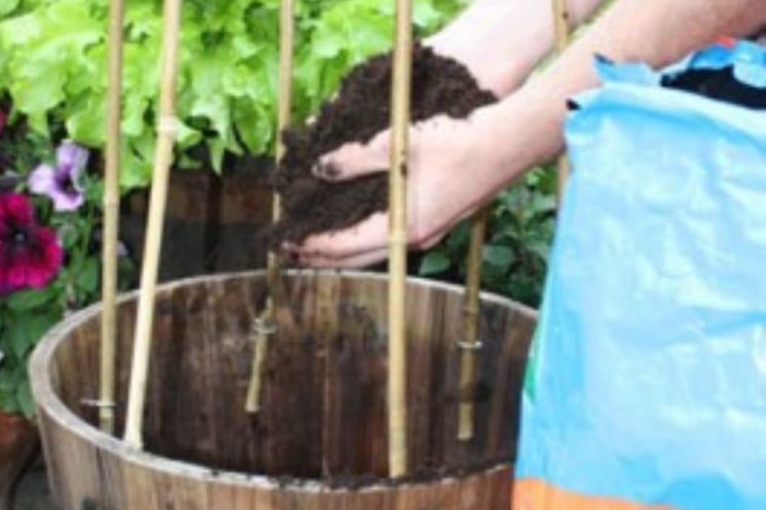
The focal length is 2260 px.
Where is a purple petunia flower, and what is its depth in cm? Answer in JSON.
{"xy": [18, 244], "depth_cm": 193.3}
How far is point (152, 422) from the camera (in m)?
1.75
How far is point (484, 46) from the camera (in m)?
1.66
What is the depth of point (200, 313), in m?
1.75
